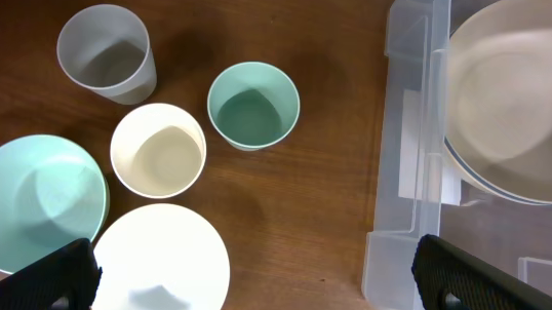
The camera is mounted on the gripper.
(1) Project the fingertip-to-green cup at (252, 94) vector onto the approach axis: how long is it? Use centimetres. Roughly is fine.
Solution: Roughly 27 cm.
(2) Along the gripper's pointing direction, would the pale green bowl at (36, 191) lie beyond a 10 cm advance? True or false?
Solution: True.
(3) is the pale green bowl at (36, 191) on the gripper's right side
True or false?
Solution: False.
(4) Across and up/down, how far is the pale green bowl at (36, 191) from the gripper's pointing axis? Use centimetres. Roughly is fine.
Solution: Left by 22 cm / down by 12 cm.
